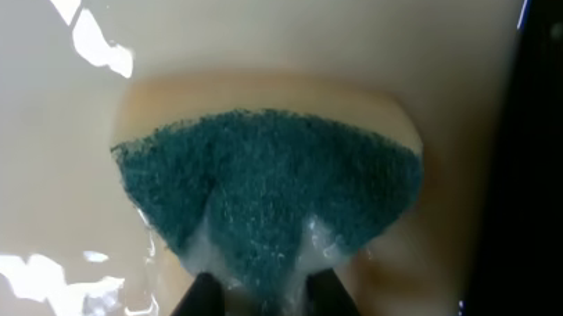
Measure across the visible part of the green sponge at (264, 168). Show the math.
Physical size: about 4.4 cm
Edge pixels: (240, 290), (284, 76)
Apparent size = sqrt((284 - 240)^2 + (290 - 76)^2) = 218 px
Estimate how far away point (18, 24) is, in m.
0.09
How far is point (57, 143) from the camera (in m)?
0.10
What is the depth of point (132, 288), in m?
0.10
